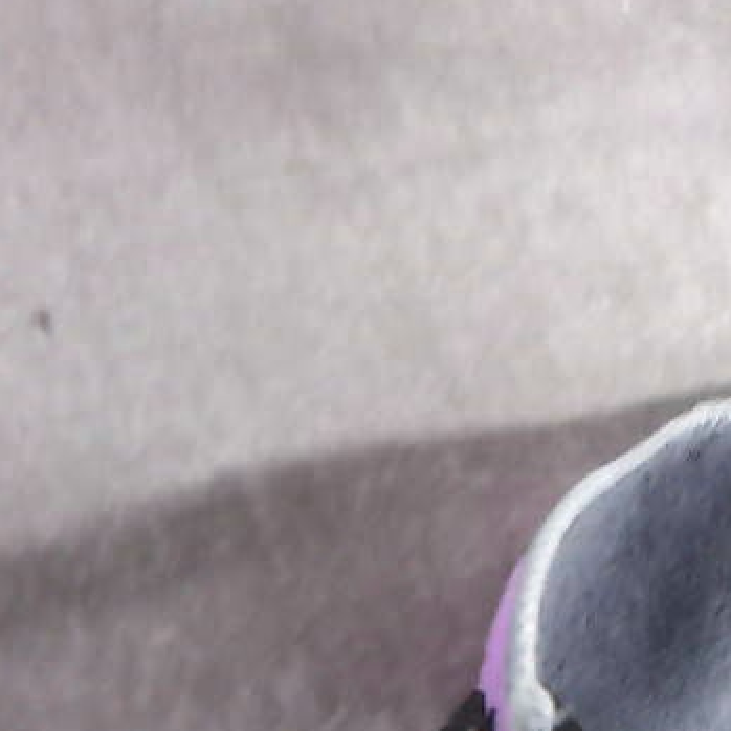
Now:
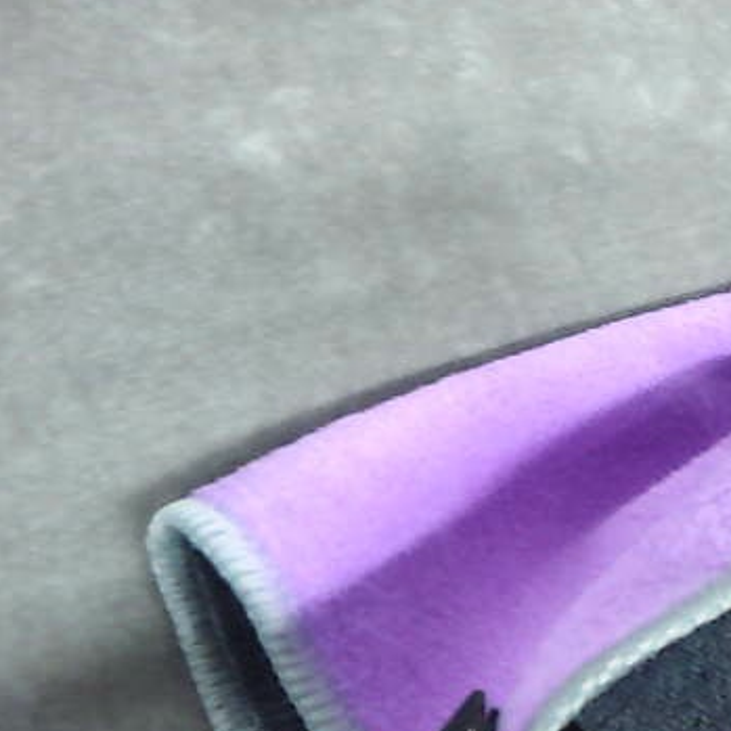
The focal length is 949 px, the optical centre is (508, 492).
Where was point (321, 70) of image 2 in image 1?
hidden
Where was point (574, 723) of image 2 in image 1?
on the gripper
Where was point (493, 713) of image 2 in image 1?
on the gripper
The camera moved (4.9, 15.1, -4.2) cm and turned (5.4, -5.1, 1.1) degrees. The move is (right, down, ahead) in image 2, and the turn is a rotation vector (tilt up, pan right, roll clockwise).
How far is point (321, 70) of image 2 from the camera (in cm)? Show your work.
In image 1: hidden, so can't triangulate
Depth: about 20.9 cm
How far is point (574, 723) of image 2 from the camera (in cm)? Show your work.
In image 1: it moves with the camera, so can't triangulate
Depth: about 11.4 cm
